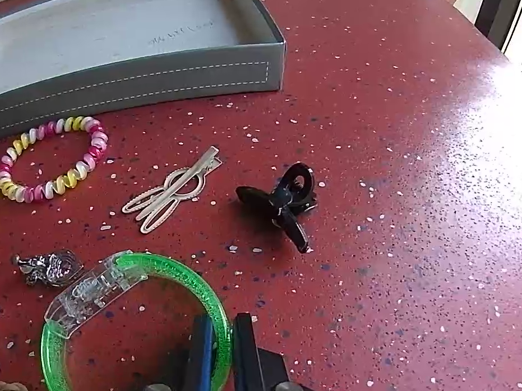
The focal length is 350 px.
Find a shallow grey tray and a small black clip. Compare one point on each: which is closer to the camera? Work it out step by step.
Shallow grey tray: at (126, 39), depth ≈ 25.1 cm
Small black clip: at (291, 196), depth ≈ 14.4 cm
Depths: 14.4 < 25.1
Closer to the camera: small black clip
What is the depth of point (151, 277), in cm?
14.6
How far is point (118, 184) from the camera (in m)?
0.173
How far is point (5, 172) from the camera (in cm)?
17.3
